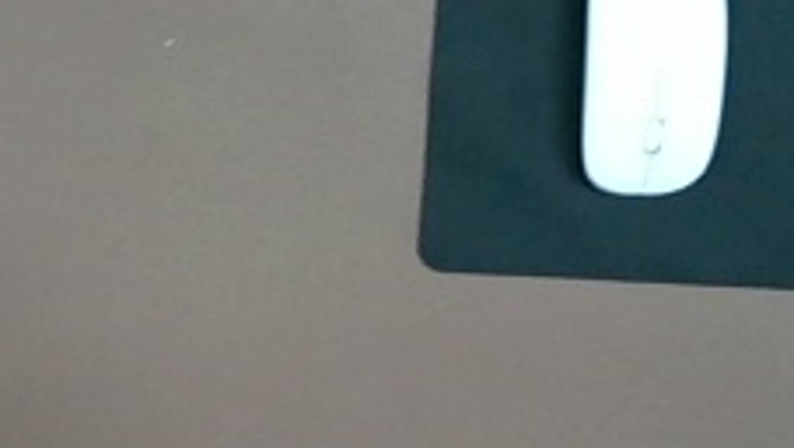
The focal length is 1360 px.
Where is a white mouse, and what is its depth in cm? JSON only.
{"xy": [652, 99], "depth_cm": 58.2}
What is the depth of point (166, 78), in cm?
57.7
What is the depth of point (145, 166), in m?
0.582
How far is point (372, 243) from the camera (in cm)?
59.2
